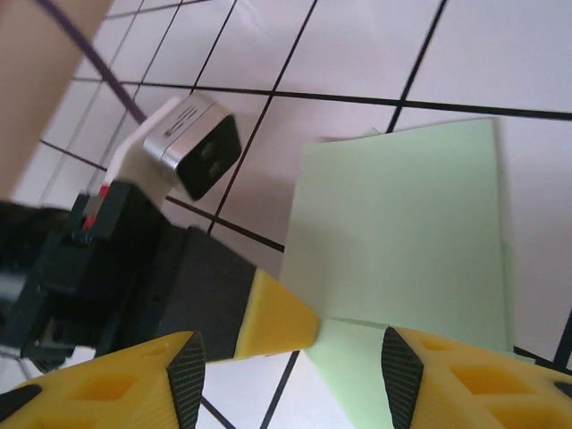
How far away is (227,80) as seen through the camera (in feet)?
0.96

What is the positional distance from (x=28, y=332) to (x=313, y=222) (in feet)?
0.45

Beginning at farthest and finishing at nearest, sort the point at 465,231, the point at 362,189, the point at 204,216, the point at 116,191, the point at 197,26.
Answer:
1. the point at 197,26
2. the point at 204,216
3. the point at 362,189
4. the point at 465,231
5. the point at 116,191

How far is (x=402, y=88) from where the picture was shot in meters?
0.20

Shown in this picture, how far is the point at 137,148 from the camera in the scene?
161 millimetres

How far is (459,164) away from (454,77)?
5.0cm

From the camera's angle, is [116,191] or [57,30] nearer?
[116,191]

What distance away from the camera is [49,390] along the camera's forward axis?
0.208 feet

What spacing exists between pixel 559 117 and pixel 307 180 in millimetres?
125

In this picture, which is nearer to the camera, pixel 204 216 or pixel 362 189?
pixel 362 189

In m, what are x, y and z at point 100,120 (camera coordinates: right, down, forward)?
(-0.215, -0.114, 0.407)

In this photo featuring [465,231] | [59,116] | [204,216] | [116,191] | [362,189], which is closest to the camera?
[116,191]

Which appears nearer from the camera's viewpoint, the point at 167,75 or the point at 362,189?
the point at 362,189

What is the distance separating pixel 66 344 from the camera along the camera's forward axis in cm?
12.3

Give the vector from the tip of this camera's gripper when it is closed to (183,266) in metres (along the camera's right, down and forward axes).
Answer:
(-0.043, -0.015, 0.049)

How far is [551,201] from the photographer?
142 mm

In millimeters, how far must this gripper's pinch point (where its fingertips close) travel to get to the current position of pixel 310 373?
94

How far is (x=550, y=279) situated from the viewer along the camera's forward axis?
13.5 centimetres

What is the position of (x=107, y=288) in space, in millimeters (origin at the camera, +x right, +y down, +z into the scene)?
(-66, 26, 130)

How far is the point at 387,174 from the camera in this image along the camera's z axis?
7.34 inches

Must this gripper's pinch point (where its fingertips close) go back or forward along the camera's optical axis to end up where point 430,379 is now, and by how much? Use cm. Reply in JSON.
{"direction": "back", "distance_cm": 2.8}

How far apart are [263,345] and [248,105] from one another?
0.626 feet

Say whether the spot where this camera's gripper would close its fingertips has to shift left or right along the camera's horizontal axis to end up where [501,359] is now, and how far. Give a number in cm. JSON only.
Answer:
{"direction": "right", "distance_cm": 4.2}

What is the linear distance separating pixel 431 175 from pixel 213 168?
110 mm

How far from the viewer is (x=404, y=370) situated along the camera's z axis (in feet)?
0.26

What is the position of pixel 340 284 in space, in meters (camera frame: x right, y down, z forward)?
(0.028, 0.034, 0.182)

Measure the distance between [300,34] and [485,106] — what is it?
0.15 meters
